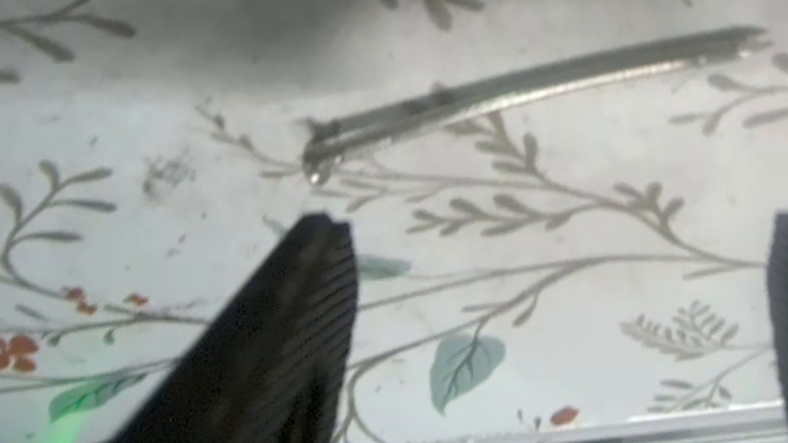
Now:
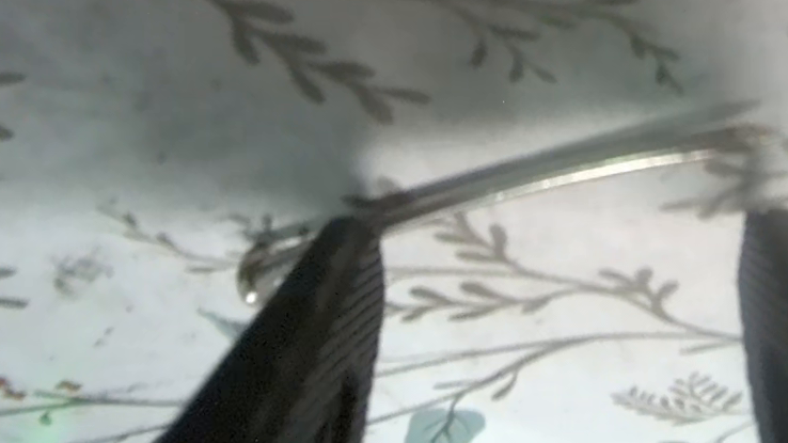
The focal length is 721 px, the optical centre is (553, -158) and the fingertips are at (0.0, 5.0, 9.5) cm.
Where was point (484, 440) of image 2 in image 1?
[503, 372]
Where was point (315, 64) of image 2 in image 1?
out of view
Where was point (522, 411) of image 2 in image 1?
[540, 340]
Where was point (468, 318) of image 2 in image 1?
[498, 233]
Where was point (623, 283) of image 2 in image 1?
[635, 199]
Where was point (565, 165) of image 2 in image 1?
[590, 74]
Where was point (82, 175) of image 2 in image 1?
[186, 74]
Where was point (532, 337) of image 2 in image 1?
[553, 257]
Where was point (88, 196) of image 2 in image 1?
[188, 95]
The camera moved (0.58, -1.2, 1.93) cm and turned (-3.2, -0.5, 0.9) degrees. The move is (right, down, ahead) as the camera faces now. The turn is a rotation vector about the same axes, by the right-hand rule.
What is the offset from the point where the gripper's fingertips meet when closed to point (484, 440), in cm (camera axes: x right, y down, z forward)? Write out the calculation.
Match in image 1: (503, 372)
Lens distortion: small
Without the rotation = (503, 372) rotated by (3.2, 0.5, -0.9) degrees = (519, 313)
Disparity in y = 313 - 440 = -127 px
Pixels from centre = 313 - (-158) = 471 px
Depth = (focal length * move down - pixels from centre * move ahead) / disparity = (721 * (-1.2) - 471 * 1.93) / (-127) = (-865.2 - 909.03) / (-127) = -1774.23 / (-127) = 14.0 cm
Right of the camera ≈ -1.3 cm
Down from the camera ≈ 10.9 cm
From the fingertips = (right, down, depth) - fingertips = (-1.3, 10.9, 14.0) - (0.0, 5.0, 9.5) = (-1.3, 5.9, 4.5) cm
Would closing now pinch that exact spot? no
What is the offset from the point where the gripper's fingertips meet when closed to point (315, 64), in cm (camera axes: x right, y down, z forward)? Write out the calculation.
Match in image 1: out of view, so can't triangulate
Depth ≈ 8.1 cm
Right of the camera ≈ -2.7 cm
Down from the camera ≈ 2.3 cm
From the fingertips = (right, down, depth) - fingertips = (-2.7, 2.3, 8.1) - (0.0, 5.0, 9.5) = (-2.7, -2.7, -1.4) cm
Would closing now pinch that exact spot? no
